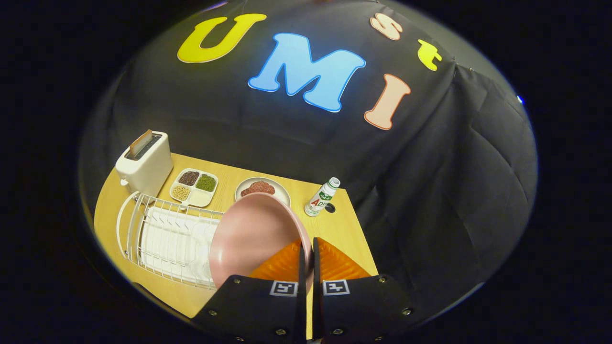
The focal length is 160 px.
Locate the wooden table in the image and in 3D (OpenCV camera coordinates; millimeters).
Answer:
(342, 224), at (128, 220, 611)

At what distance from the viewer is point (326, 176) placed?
2.552 feet

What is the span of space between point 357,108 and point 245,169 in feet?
1.844

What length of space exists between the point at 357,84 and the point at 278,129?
0.365m

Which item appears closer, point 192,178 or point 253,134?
point 192,178

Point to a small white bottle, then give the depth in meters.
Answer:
(322,197), 0.507 meters

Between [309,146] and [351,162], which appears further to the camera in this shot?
[351,162]

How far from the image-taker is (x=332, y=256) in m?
0.106

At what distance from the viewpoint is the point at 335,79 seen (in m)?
0.440

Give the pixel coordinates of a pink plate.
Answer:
[253,234]

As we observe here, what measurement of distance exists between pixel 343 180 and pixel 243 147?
1.731 ft

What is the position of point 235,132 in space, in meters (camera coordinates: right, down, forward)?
(-0.291, -0.205, 0.535)

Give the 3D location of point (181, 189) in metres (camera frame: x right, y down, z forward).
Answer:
(-0.438, 0.046, 0.395)

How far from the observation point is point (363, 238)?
58.0 cm

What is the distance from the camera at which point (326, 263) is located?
9.7 centimetres

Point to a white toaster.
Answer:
[146, 162]

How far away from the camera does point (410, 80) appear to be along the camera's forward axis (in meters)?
0.451

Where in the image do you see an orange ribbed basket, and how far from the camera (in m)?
(337, 265), 0.093 m

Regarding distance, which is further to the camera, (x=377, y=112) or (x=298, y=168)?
(x=298, y=168)

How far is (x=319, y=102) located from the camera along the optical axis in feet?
1.654

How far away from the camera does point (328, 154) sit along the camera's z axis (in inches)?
26.82

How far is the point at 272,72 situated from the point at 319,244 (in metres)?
0.561

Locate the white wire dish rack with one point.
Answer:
[167, 239]
